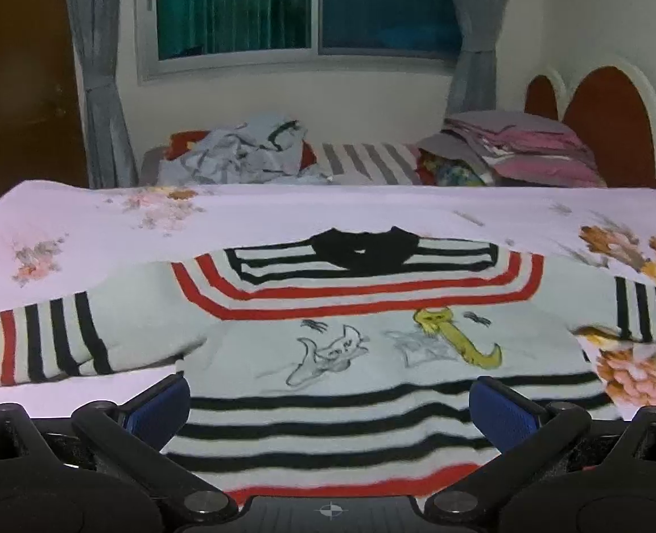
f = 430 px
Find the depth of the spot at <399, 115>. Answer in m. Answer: Close to 2.107 m.
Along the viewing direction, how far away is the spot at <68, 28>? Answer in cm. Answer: About 160.6 cm from the camera.
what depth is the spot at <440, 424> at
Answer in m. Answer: I'd estimate 0.341 m.
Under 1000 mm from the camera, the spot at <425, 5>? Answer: No
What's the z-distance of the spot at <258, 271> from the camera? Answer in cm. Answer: The camera is 55.8 cm from the spot at <258, 271>.
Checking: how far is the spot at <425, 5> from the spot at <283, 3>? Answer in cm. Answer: About 73.0 cm apart.
